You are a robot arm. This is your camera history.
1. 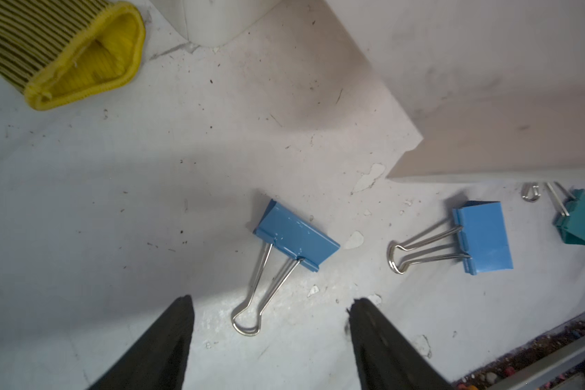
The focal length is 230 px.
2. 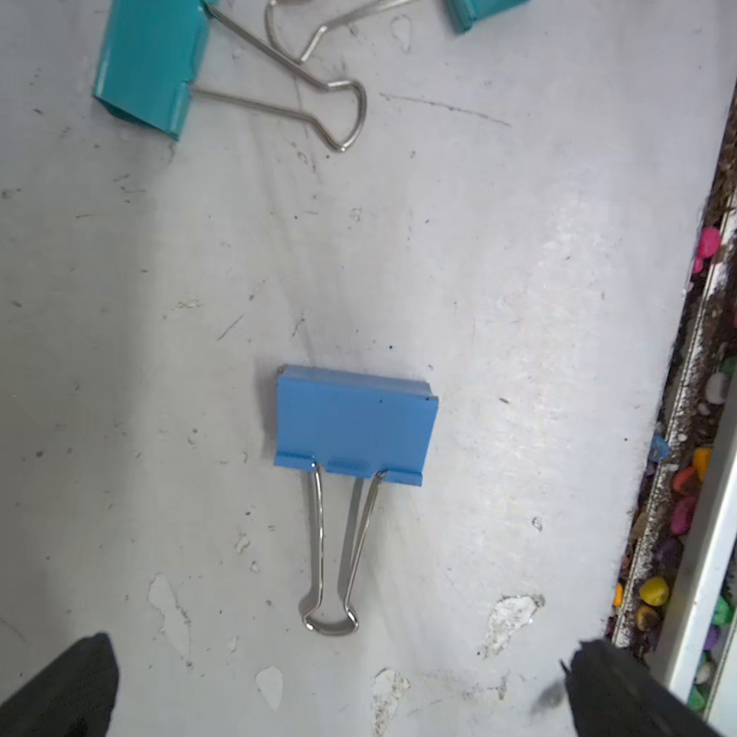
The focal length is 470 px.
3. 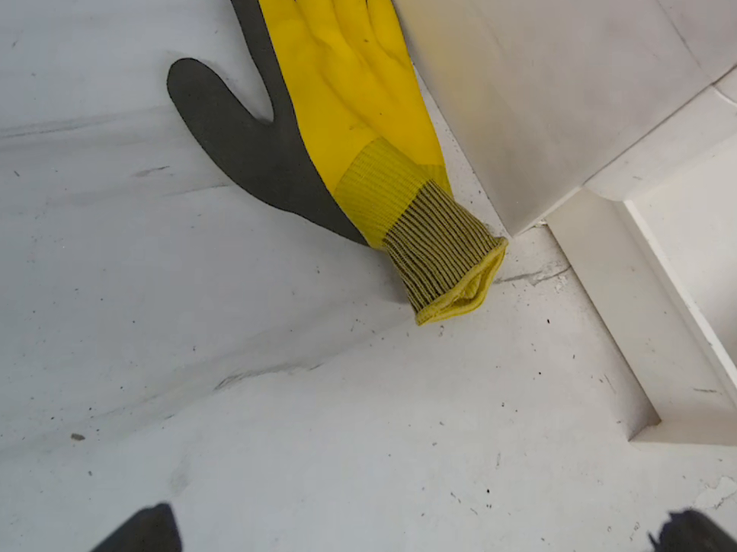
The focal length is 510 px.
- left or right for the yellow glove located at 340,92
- left
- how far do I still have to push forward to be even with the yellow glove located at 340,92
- roughly 8.7 inches
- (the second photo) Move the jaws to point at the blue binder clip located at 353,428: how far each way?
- right 0.0 inches, up 0.4 inches
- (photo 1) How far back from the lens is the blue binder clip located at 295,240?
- roughly 6.1 inches
